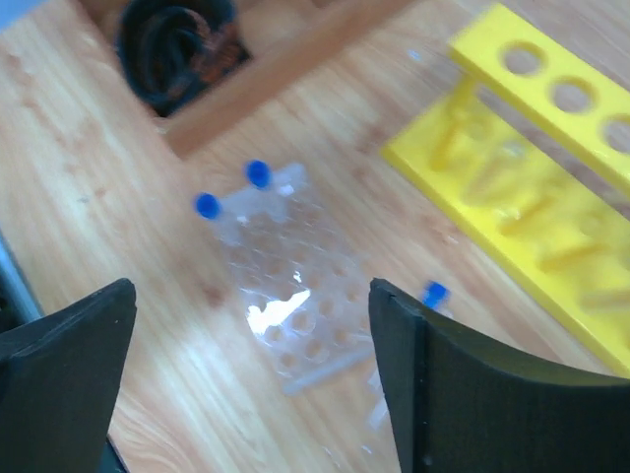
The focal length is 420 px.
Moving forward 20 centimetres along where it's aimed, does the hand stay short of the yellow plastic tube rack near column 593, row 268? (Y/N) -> N
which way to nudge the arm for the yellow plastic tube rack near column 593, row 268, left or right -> Right!
